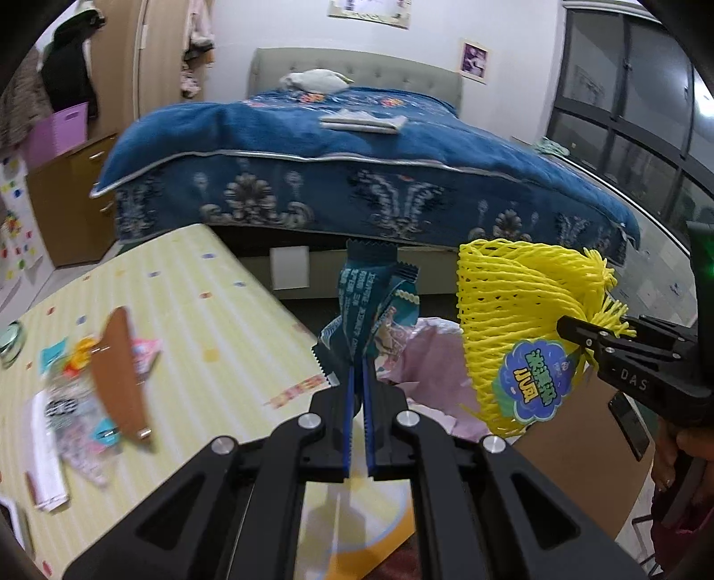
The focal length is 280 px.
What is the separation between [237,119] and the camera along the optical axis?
1.195 ft

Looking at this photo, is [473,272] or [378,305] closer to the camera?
[378,305]

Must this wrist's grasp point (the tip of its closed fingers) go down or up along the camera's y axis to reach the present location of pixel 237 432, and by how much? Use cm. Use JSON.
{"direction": "down", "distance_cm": 5.9}

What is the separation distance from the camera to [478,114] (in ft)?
6.779

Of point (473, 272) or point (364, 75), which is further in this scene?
point (364, 75)

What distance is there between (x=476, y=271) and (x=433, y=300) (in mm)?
758

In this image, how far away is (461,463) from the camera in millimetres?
61

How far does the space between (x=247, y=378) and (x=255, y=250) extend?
0.420 m

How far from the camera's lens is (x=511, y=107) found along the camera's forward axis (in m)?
1.793

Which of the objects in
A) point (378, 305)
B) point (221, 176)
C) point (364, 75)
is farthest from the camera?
point (364, 75)

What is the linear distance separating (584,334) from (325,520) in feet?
0.710

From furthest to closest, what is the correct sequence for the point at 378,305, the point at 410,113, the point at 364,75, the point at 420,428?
the point at 364,75 → the point at 410,113 → the point at 378,305 → the point at 420,428

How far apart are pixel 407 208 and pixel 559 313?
0.414 meters

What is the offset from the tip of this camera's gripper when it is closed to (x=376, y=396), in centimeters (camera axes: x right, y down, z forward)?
(0.7, -0.3, -4.3)

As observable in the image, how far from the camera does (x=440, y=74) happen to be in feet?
5.783

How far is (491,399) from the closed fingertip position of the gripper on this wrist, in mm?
122

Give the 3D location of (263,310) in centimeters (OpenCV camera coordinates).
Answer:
(-9.5, 0.9, 27.3)

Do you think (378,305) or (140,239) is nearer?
(378,305)

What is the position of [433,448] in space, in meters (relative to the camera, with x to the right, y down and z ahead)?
(0.020, 0.038, 0.061)

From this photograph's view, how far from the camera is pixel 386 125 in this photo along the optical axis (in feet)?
1.361

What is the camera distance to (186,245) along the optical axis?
1.099ft

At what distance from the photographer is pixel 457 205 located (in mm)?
541

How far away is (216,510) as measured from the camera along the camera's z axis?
0.040 m

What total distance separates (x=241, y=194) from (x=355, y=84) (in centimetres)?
202.9

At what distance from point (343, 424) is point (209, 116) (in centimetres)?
51.1

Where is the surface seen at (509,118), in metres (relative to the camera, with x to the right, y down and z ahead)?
(1.452, -1.737, 1.867)

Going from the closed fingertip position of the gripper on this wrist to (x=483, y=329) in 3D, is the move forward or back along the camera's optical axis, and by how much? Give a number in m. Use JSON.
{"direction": "forward", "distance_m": 0.068}
